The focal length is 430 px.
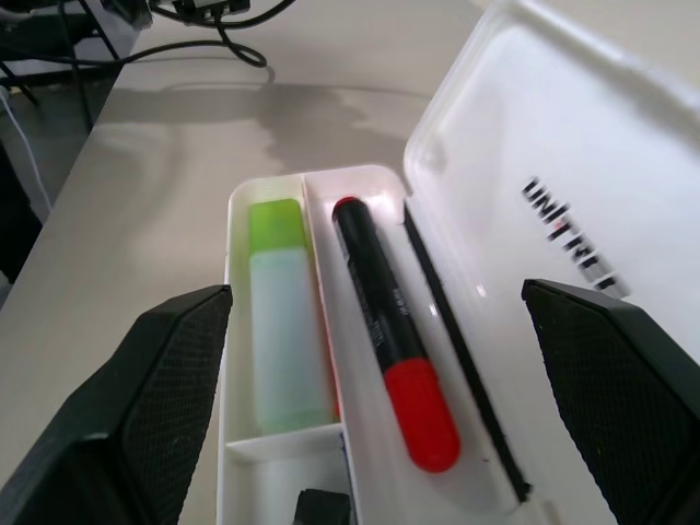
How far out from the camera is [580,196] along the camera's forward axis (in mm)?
143

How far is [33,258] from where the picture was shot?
24.5cm

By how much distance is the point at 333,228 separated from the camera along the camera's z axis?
0.25m

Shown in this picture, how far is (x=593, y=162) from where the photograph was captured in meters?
0.14

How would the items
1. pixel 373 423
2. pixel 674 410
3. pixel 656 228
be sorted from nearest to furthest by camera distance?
pixel 674 410 < pixel 656 228 < pixel 373 423

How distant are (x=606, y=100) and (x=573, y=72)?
0.72 inches

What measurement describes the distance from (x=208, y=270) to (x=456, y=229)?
0.13 meters

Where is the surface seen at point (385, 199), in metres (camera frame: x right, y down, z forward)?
(0.024, -0.036, 0.249)

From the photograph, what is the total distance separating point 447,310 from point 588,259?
0.228 ft

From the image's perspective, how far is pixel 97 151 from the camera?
12.83 inches

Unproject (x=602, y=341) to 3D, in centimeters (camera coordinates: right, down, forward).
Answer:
(4.4, 1.4, 7.3)

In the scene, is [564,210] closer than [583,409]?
No

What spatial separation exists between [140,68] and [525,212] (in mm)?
406

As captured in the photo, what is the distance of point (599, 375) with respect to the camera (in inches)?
2.89

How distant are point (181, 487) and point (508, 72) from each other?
18.4cm

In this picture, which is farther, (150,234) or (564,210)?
(150,234)

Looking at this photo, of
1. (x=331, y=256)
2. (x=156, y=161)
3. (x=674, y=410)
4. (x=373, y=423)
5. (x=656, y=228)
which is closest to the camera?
(x=674, y=410)

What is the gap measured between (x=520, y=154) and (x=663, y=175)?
5.7 centimetres

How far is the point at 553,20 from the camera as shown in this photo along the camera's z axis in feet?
0.50

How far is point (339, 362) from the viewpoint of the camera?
186 millimetres

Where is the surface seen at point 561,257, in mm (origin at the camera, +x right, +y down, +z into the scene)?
(73, -1, 146)

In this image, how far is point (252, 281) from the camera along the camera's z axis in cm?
20.3
